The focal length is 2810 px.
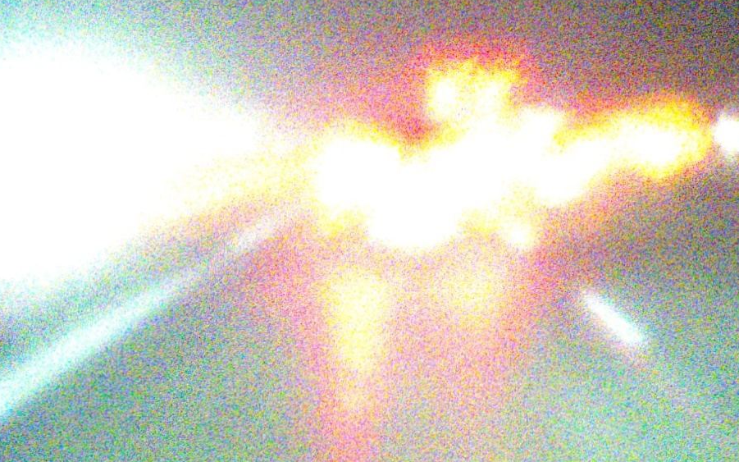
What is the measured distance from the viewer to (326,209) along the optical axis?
29130 mm

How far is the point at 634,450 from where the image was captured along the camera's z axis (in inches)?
521

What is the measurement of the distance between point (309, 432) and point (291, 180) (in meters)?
14.9

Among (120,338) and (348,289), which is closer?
(120,338)

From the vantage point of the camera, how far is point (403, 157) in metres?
29.0

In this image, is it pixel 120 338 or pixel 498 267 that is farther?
pixel 498 267

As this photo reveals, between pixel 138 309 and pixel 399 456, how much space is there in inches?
419

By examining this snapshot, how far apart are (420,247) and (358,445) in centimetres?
1580

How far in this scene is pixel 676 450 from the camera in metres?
13.1

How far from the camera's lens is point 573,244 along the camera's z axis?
2912 centimetres

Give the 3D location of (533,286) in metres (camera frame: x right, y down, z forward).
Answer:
(1.69, 0.57, 28.94)

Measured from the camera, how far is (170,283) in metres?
26.8

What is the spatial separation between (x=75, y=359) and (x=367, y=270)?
10601 mm

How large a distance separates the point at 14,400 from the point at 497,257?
1374cm

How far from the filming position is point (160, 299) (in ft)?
80.8

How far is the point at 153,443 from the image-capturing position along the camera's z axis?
1340cm

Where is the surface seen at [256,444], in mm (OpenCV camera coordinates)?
(-535, 1004, 13372)

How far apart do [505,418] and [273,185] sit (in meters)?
14.4

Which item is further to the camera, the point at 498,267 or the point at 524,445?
the point at 498,267

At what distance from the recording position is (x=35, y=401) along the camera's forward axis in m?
15.9

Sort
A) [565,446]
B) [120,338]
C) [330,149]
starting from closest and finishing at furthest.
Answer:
1. [565,446]
2. [120,338]
3. [330,149]

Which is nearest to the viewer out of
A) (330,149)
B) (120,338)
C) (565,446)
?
(565,446)

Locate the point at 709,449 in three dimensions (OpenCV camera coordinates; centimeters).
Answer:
(159, 102, 1316)
